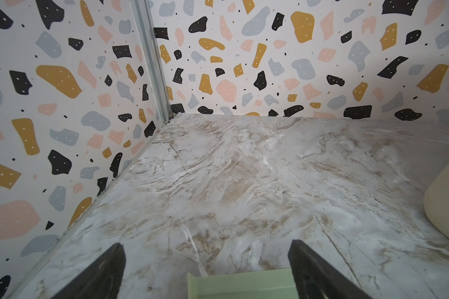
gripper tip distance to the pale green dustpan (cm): 12.6
